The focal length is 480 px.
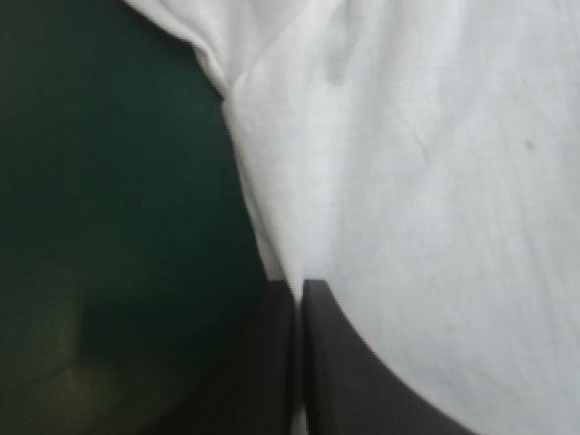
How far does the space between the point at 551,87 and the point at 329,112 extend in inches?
2.49

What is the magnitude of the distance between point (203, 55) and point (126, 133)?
0.027 metres

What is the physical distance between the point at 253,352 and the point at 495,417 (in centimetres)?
7.8

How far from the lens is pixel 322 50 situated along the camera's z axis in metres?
0.125

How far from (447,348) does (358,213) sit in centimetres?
4.2

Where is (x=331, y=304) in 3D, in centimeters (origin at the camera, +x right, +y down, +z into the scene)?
(0.9, 1.8, 10.3)

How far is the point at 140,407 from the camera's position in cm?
12.3

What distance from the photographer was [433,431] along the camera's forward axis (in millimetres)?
62

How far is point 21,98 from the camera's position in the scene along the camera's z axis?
117 millimetres

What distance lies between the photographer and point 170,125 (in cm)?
11.9

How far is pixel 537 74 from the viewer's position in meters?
0.133

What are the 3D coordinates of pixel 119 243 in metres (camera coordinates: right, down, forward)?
(-0.042, 0.006, 0.120)

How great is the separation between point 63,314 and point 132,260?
0.070ft

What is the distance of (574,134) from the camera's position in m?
0.133

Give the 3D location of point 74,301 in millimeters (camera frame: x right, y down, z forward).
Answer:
(-52, 20, 120)

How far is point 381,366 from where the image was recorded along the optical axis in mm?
81

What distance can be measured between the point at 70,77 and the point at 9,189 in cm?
3.1

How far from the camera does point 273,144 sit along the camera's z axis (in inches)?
4.75
